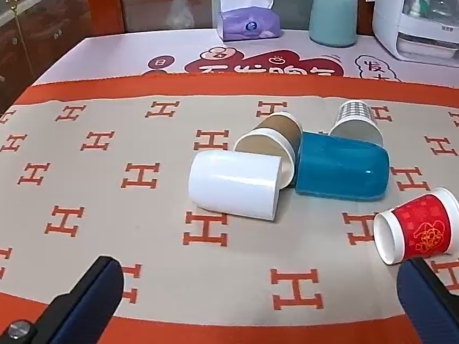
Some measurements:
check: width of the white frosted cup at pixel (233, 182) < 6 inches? yes
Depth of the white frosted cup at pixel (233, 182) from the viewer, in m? approx. 0.324 metres
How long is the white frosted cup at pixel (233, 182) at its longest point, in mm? approx. 93 millimetres
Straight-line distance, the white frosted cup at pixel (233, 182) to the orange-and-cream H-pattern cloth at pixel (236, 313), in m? approx. 0.126 metres
